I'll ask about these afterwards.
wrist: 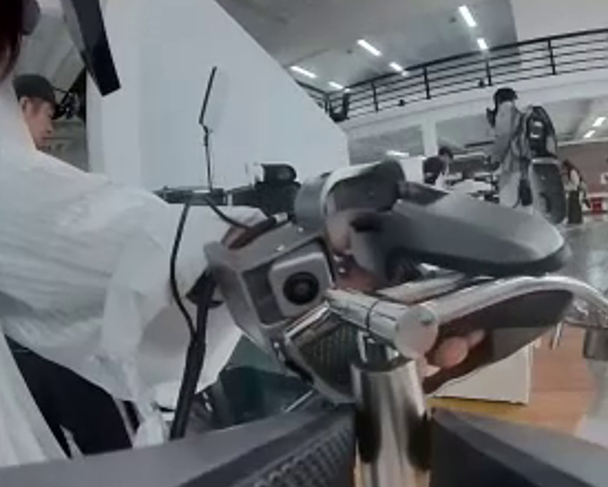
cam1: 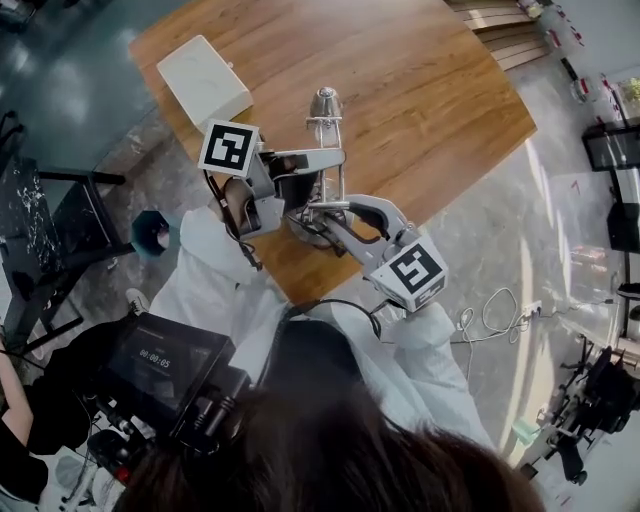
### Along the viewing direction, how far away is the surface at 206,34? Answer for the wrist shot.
Approximately 350 centimeters

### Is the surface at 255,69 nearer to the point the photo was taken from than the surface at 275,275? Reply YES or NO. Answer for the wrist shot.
NO

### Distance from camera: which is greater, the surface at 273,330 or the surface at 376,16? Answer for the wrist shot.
The surface at 376,16

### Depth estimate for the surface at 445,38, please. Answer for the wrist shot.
Approximately 649 centimeters

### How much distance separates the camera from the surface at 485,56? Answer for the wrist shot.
Approximately 598 centimeters

